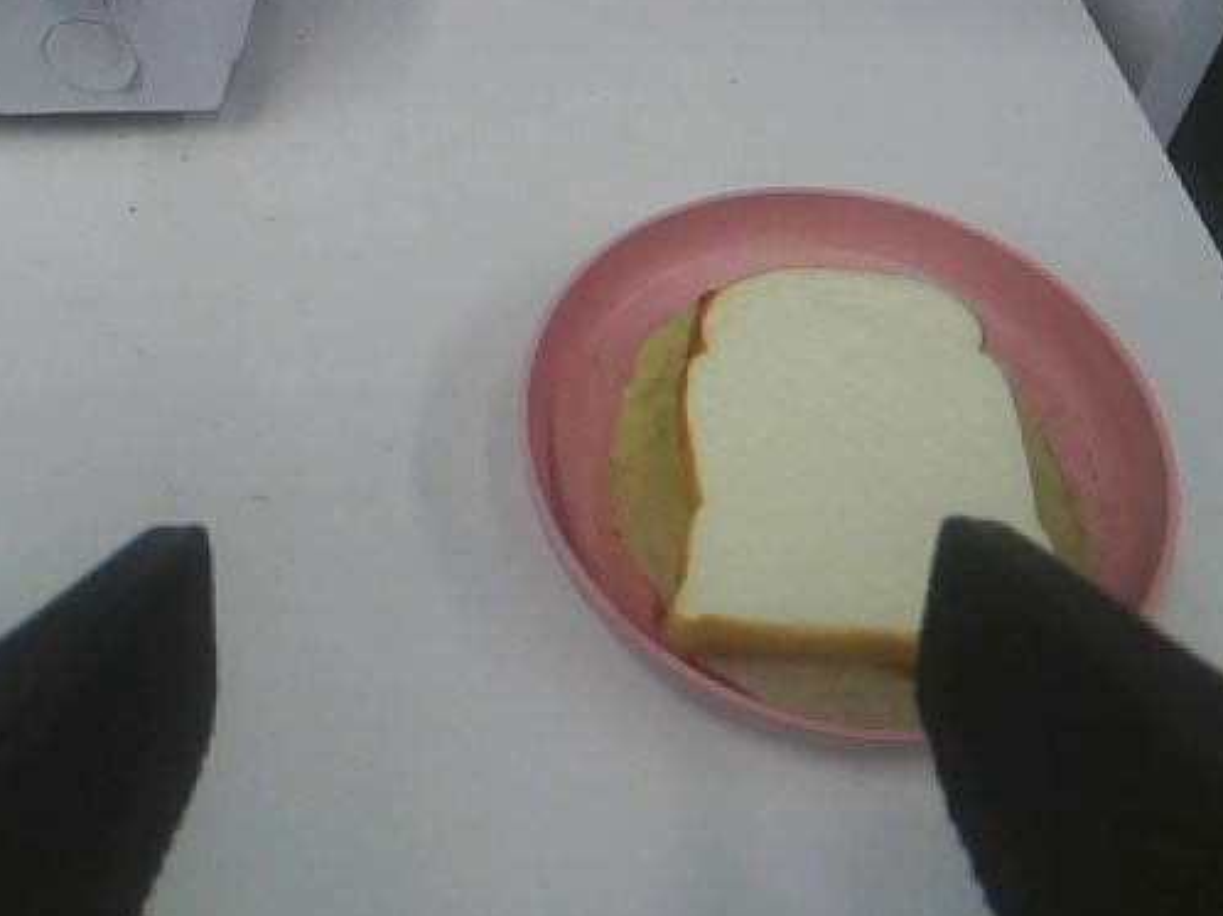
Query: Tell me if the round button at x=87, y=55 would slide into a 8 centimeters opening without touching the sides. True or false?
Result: True.
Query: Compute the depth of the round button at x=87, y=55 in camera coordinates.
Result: 49.1 centimeters.
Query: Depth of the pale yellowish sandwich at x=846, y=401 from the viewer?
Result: 37.5 centimeters.
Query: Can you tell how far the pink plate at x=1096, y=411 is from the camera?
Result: 41.1 centimeters.
